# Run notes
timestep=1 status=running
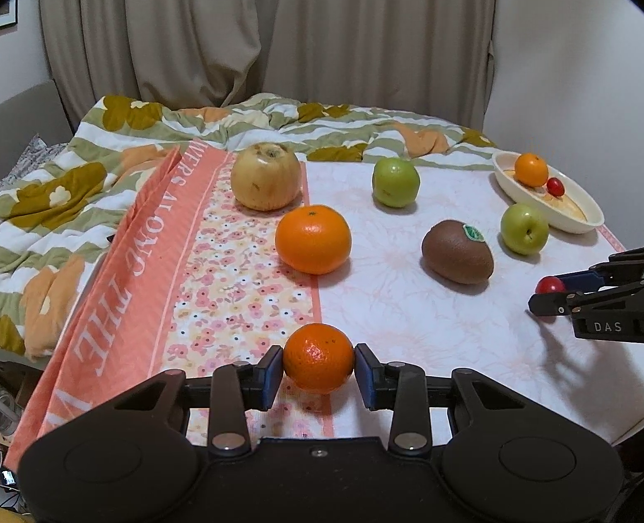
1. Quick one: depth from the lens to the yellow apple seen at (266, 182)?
277 mm.
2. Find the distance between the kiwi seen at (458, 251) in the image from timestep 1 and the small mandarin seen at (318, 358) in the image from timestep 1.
148 mm.
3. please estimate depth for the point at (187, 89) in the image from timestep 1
1130 mm.
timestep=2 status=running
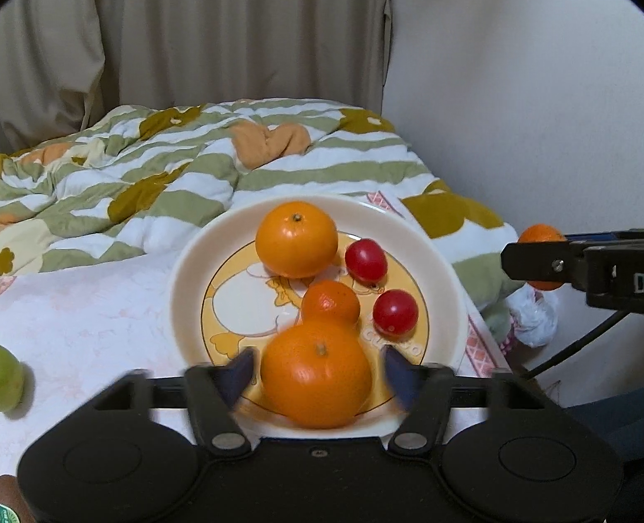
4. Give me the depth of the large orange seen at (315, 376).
133 mm.
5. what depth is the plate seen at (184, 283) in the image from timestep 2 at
196 mm.
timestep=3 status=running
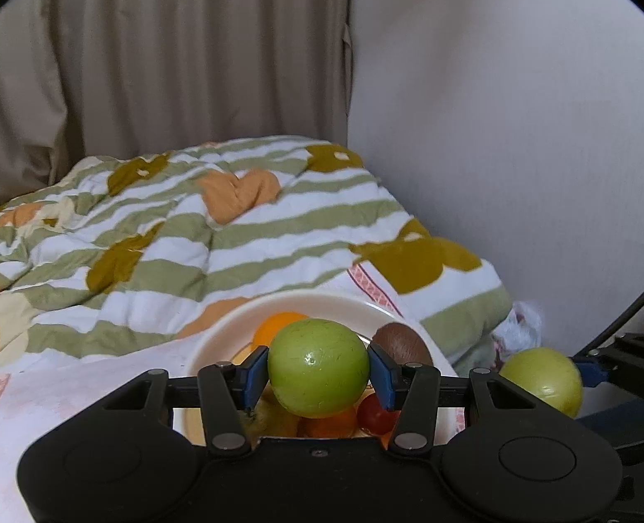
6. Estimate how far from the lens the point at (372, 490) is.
45 mm.
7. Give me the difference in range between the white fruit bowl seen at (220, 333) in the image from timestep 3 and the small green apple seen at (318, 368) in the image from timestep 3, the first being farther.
107 mm.
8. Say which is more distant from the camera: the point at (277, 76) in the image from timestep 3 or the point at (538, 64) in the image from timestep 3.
The point at (277, 76) in the image from timestep 3.
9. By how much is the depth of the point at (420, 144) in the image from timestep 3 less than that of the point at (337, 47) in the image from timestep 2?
218 mm.
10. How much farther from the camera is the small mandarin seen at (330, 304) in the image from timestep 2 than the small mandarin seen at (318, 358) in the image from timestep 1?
51 mm.
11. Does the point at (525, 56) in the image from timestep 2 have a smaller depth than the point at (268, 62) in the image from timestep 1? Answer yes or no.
Yes.
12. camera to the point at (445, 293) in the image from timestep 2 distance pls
211 mm.
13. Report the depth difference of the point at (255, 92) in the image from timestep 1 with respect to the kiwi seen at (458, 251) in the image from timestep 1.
1060 mm.
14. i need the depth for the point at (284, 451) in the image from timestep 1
58 mm.
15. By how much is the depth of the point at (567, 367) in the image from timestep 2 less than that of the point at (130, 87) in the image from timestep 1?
543 mm.
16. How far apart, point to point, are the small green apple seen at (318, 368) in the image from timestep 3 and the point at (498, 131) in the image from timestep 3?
724 mm.
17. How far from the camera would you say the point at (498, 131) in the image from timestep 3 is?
597 mm.
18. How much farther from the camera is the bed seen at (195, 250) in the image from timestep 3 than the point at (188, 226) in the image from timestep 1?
305 mm.
